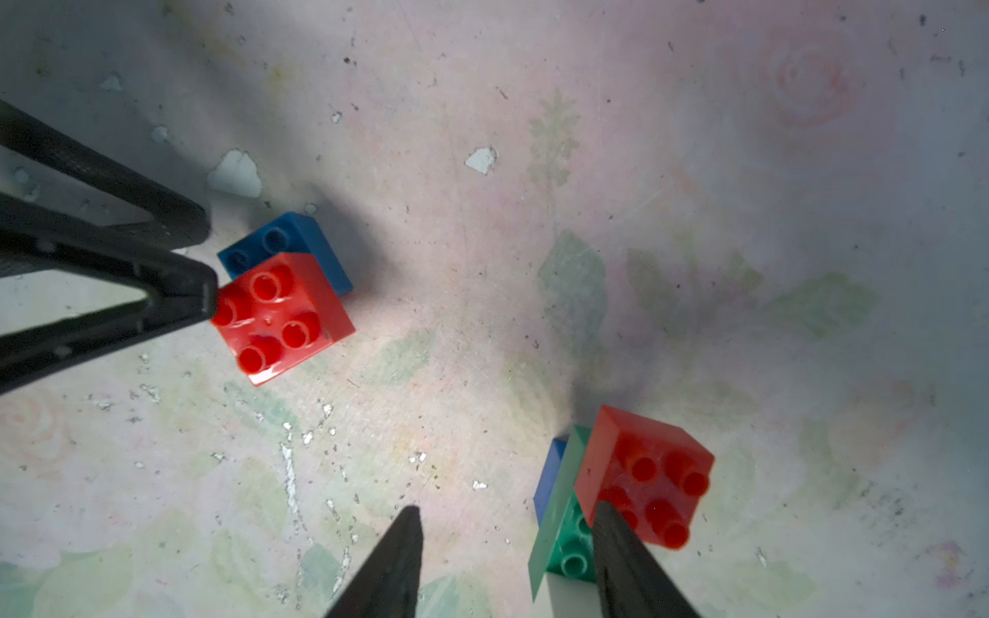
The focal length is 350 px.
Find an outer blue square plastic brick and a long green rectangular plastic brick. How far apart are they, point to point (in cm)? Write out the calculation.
Outer blue square plastic brick: pixel (551, 468), depth ≈ 15.4 cm
Long green rectangular plastic brick: pixel (564, 546), depth ≈ 12.9 cm
Gap across the image ≈ 1.6 cm
Depth gap = 15.4 - 12.9 = 2.5 cm
Distance = √(gap across the image² + depth gap²) = √(1.6² + 2.5²) = 3.0 cm
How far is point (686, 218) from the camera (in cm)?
15.4
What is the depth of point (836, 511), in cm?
17.5
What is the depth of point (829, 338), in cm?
16.3
